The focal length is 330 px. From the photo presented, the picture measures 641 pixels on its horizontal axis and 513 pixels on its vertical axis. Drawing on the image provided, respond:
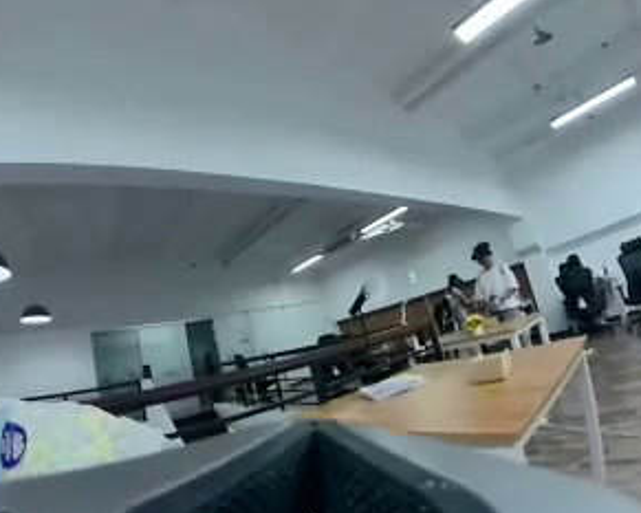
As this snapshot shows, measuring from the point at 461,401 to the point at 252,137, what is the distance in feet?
6.739

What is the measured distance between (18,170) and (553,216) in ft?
21.813

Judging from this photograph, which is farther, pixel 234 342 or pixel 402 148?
pixel 234 342

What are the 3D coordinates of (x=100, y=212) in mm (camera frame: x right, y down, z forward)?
(-3467, -700, 4646)

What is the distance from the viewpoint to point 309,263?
795.0 cm

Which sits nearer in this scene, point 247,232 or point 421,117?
point 421,117

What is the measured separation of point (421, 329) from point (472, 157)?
3.167 meters

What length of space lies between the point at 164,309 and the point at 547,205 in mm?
7825

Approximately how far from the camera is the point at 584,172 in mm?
4533

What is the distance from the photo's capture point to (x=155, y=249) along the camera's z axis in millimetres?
6670

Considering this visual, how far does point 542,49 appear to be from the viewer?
125.88 inches

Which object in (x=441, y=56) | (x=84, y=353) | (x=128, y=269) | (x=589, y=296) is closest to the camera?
(x=441, y=56)

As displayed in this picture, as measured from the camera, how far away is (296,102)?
2.665 meters

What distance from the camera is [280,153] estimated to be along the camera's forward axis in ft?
7.772

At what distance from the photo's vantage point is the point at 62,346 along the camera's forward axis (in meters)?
5.569

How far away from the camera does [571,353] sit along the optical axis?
1.130 meters

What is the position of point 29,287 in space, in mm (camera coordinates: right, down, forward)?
(-5916, 630, 5461)

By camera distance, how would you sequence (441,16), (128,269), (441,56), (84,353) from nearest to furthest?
(441,16)
(441,56)
(84,353)
(128,269)

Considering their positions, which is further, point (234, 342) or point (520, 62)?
point (234, 342)

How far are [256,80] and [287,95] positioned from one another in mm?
292

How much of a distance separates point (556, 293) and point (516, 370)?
507.2 centimetres

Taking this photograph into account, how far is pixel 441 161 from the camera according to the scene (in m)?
3.950

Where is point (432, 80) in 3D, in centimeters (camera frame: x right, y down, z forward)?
(128.4, -199.9, 344.5)
